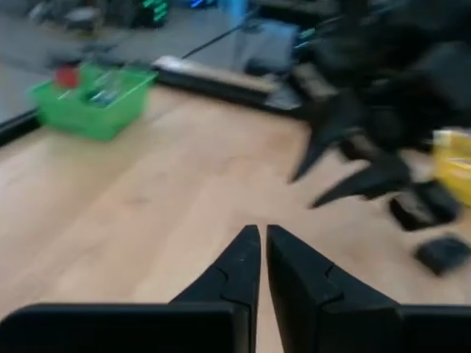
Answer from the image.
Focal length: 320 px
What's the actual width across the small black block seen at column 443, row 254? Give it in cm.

about 3.4 centimeters

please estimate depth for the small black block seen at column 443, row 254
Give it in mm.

about 317 millimeters

